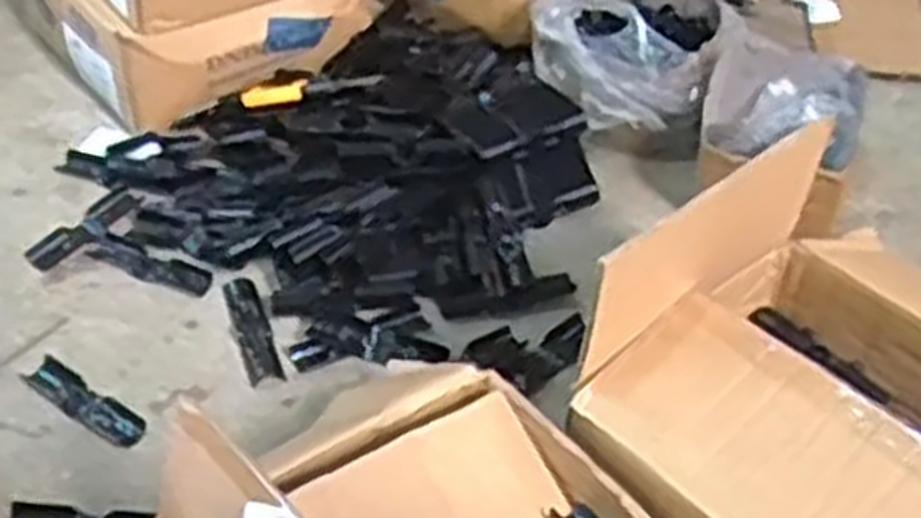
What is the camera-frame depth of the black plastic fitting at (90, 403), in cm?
108.1
